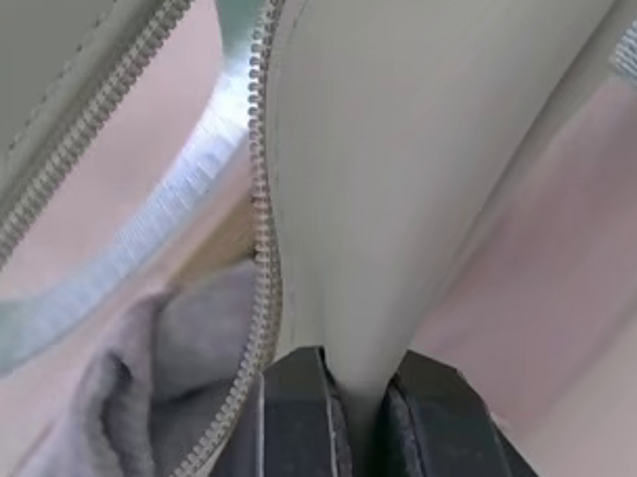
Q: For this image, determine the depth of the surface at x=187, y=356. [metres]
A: 0.180 metres
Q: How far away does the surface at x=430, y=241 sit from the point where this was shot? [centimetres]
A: 7.9 centimetres
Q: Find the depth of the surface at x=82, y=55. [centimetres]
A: 9.5 centimetres
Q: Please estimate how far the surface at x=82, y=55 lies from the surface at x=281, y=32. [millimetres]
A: 23 millimetres
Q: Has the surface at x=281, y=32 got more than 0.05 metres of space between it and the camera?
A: yes
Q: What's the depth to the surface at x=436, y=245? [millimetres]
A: 79 millimetres
